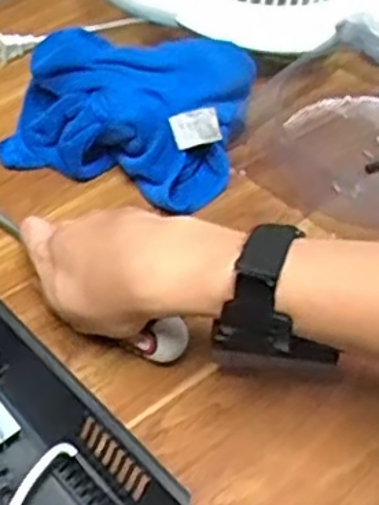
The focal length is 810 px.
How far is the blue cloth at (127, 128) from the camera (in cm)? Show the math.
Edges: (30, 66), (241, 125)
True size ≈ 16.7 cm
Apparent size = sqrt((241 - 30)^2 + (125 - 66)^2) = 219 px
Depth = focal length * true size / apparent size = 810 * 16.7 / 219 = 61.8 cm
